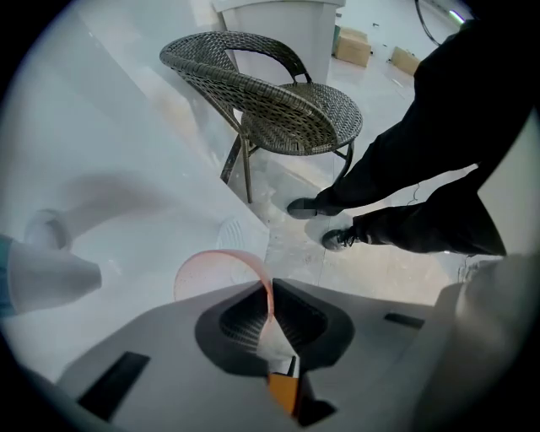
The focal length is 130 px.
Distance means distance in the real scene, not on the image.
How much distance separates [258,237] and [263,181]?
411mm

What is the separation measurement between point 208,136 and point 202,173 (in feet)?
1.758

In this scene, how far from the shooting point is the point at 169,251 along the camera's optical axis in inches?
3.94

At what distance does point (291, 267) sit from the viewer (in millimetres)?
616

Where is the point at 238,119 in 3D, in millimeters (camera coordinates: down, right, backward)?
(-366, -118, -400)

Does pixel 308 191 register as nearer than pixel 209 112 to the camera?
No

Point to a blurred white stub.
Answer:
(38, 274)

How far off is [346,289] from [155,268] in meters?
0.769

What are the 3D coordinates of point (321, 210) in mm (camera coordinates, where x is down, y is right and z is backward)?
(-31, 249, -583)

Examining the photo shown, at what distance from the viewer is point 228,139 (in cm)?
64.1

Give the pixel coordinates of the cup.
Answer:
(211, 274)

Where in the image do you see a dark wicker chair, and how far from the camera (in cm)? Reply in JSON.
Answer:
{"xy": [278, 110], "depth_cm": 15.8}

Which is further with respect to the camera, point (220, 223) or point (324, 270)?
point (324, 270)

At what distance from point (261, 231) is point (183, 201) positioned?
357mm

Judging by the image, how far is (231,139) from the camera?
67.6cm

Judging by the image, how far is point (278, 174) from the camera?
0.723 meters

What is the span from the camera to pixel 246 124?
1.248 ft

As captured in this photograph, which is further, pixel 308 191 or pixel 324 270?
pixel 308 191

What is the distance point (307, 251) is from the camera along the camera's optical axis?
2.047ft

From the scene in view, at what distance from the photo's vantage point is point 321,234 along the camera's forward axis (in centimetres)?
63.4
